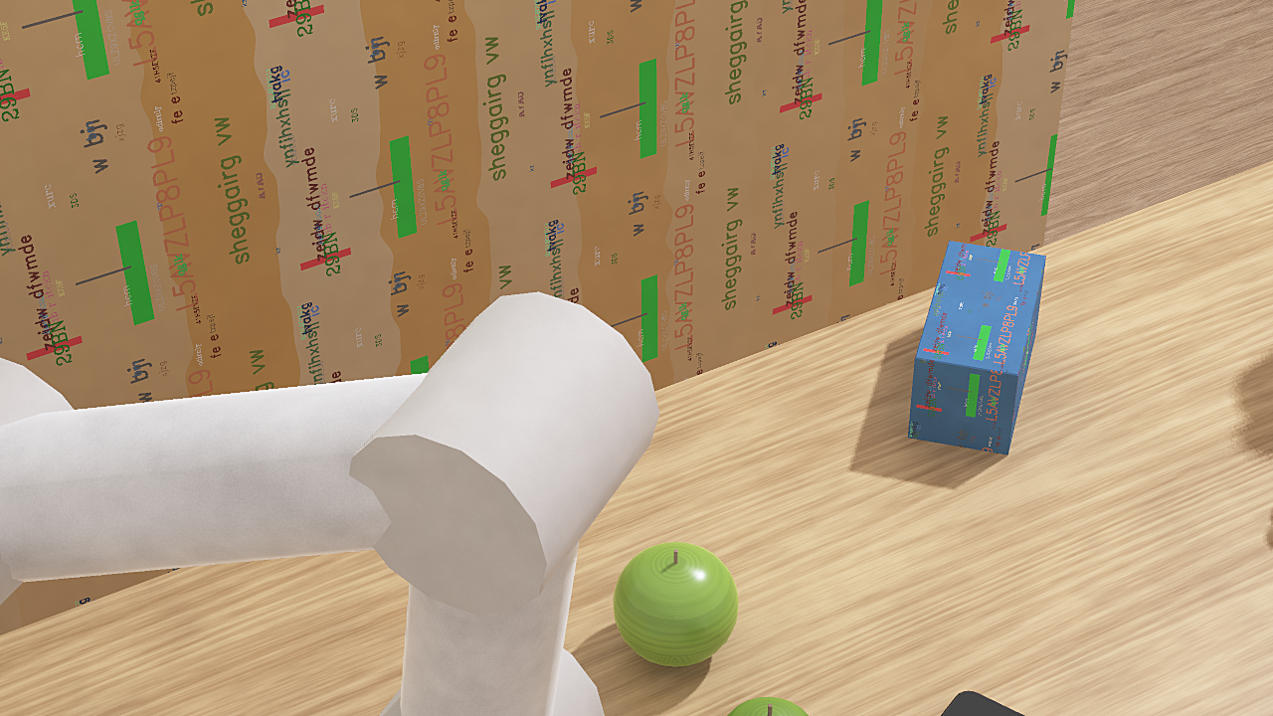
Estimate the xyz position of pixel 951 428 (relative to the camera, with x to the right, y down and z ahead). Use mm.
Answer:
(211, 47, 1543)

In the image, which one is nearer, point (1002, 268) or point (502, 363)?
point (502, 363)

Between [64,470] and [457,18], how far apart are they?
29.89 inches

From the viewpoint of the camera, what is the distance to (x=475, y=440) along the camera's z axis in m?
0.977

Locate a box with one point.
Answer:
(976, 347)

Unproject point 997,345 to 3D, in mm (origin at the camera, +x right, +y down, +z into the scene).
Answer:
(238, -8, 1522)

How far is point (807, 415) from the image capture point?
1.578m

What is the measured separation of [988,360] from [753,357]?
0.188 m

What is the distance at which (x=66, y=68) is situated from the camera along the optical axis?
1581 millimetres

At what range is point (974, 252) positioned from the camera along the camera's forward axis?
5.254ft

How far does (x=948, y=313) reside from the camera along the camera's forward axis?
5.081 feet

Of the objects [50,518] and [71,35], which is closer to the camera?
[50,518]

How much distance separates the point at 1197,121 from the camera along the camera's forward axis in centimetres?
353.0

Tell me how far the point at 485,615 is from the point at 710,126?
91.6 cm

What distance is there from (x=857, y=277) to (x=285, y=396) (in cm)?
113.6

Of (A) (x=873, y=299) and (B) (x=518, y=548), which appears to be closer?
(B) (x=518, y=548)

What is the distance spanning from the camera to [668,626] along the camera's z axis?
4.452 feet

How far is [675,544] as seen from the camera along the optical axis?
1.388 metres
